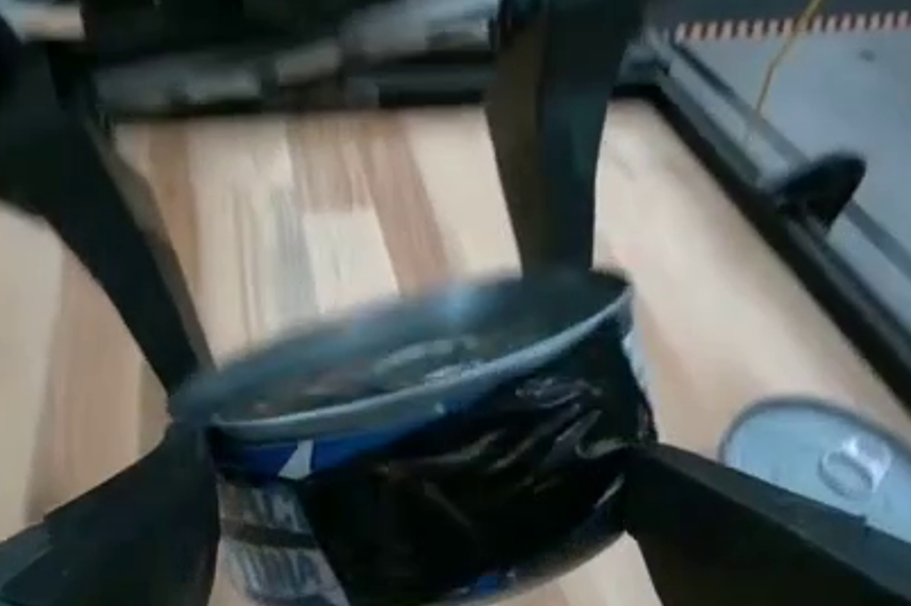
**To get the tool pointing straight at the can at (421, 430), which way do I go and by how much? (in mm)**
left by 3 and up by 10

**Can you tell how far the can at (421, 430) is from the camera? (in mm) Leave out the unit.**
97

